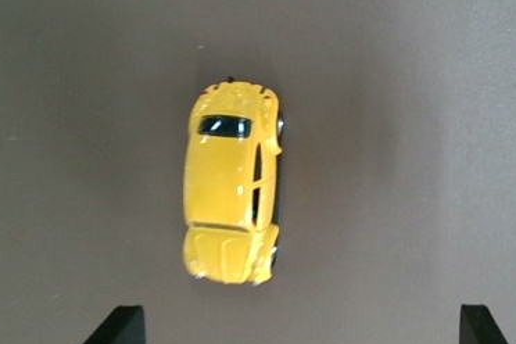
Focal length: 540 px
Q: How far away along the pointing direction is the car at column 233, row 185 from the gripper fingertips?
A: 9.2 cm
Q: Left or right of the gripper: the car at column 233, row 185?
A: left
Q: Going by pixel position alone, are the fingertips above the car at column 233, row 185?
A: no
